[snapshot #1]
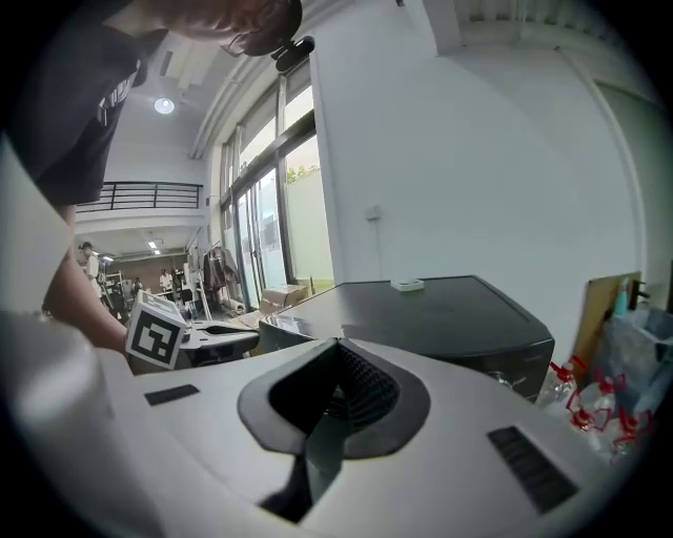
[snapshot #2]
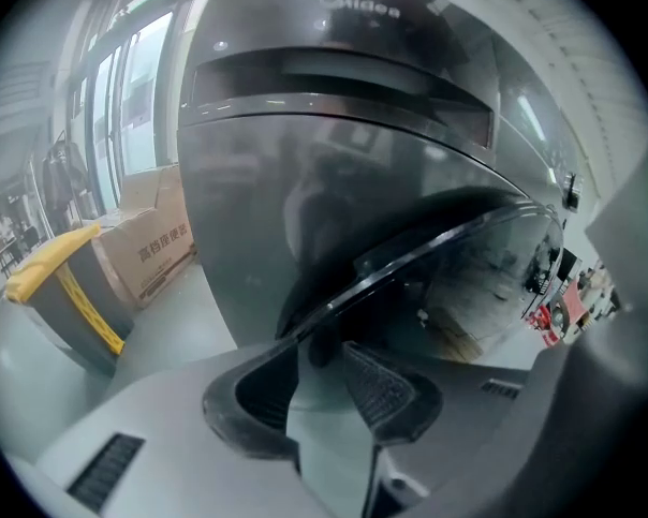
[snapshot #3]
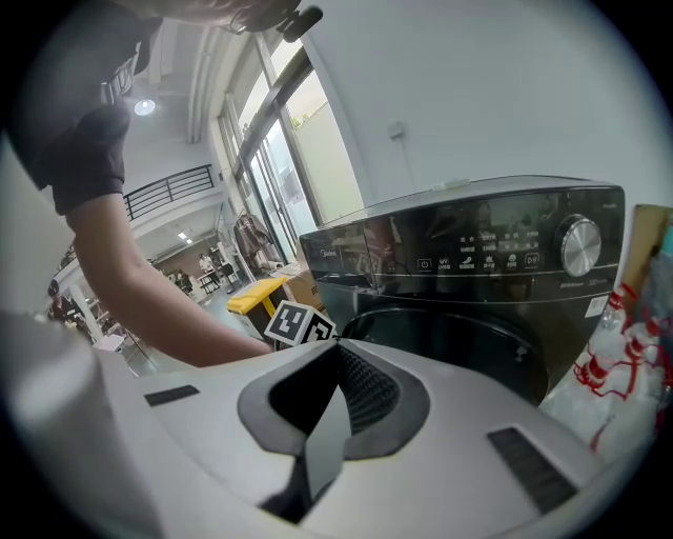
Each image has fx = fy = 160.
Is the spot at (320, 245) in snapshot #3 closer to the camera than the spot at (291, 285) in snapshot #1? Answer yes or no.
yes
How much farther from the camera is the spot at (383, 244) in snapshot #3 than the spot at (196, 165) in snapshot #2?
0.17m
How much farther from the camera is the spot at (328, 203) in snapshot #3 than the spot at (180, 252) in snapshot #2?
0.95m
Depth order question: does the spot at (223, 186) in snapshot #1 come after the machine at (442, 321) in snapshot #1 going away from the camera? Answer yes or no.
yes
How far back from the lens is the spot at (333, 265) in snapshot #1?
1.24m
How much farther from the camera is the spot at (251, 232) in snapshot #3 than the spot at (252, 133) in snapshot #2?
2.91m
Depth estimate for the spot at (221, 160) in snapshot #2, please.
0.08m
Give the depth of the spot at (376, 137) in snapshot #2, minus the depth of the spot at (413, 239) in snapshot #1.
-0.84m
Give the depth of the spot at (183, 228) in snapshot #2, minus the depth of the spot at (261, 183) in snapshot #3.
-1.79m
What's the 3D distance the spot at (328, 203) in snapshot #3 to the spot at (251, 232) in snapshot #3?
2.03m
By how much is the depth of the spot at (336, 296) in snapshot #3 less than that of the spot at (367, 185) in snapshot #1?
0.64m
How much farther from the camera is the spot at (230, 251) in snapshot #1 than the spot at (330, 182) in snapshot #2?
2.87m
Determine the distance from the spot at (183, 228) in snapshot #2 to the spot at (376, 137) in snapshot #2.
1.31m
